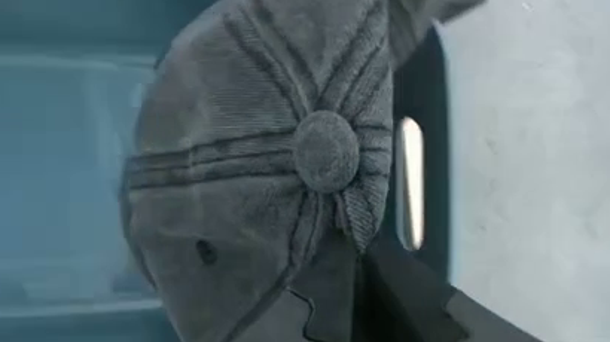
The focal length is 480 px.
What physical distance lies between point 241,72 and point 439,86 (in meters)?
0.114

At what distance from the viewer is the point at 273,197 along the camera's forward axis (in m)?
0.108

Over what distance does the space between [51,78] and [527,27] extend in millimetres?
1319

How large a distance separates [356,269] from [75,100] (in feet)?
0.782

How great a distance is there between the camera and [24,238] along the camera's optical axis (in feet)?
0.865

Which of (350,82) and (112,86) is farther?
(112,86)

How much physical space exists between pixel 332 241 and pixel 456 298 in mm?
31

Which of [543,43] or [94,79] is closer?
[94,79]

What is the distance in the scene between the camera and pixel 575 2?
1.338 meters

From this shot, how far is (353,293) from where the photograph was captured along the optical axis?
2.93 inches

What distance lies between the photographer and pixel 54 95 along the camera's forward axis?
0.268 metres

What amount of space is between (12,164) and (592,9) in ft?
5.039

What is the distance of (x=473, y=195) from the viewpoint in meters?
1.275

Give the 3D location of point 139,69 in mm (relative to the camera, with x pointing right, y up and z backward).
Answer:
(-95, 59, -277)

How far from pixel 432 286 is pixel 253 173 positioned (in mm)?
50

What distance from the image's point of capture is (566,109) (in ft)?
4.351

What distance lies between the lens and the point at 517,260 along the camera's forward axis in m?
1.308

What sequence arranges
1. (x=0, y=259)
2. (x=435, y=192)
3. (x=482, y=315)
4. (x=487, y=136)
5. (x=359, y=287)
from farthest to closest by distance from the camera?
1. (x=487, y=136)
2. (x=0, y=259)
3. (x=435, y=192)
4. (x=359, y=287)
5. (x=482, y=315)

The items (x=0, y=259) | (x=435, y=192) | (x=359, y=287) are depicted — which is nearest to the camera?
(x=359, y=287)

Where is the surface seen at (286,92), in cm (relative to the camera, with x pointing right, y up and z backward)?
(-0.4, 1.7, -10.8)

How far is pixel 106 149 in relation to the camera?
0.273 metres

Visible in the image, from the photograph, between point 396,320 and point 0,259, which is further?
point 0,259

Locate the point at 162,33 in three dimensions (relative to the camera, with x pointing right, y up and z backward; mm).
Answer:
(-77, 75, -261)
